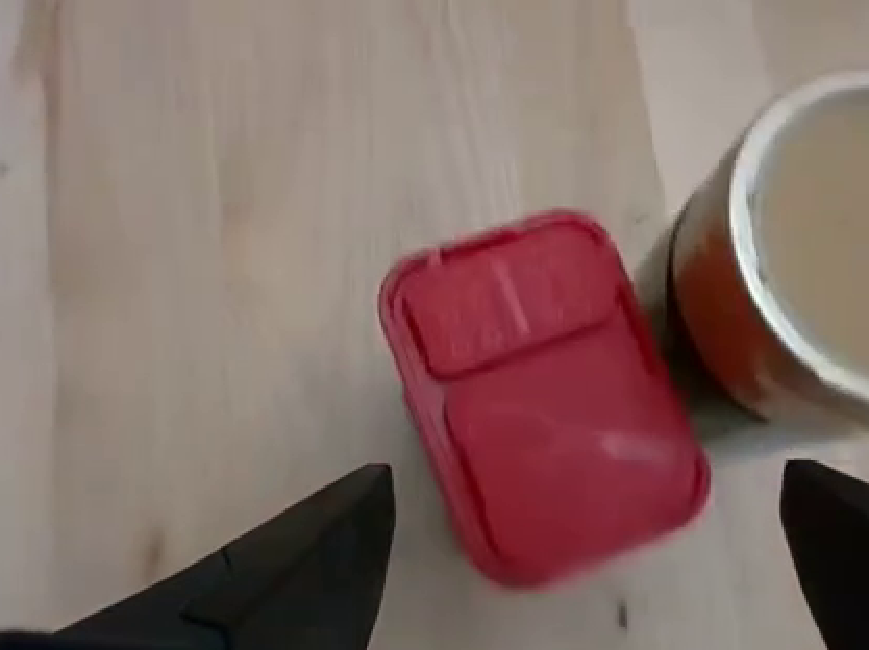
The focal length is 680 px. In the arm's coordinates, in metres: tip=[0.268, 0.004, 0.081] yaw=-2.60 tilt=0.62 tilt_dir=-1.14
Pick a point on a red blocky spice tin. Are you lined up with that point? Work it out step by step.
Red blocky spice tin: at (540, 390)
Going straight down, the gripper lands at: (576, 492)
Gap right in the picture: about -0.007 m
Gap up in the picture: about 0.018 m
Picture right, in the arm's axes = (cos(yaw), sin(yaw)) = (cos(-2.60), sin(-2.60)) = (-0.857, -0.516)
Picture up, in the arm's axes = (-sin(yaw), cos(yaw)) = (0.516, -0.857)
Move = gap right * picture right + gap up * picture up = -0.007 * (-0.857, -0.516) + 0.018 * (0.516, -0.857) = (0.015, -0.012) m
Goal = tip + move = (0.268, 0.004) + (0.015, -0.012) = (0.283, -0.008) m
Length of the move = sqrt(0.015^2 + (-0.012)^2) = 0.019 m
Lined up (within 0.02 m)? 0.019 < 0.02, so yes
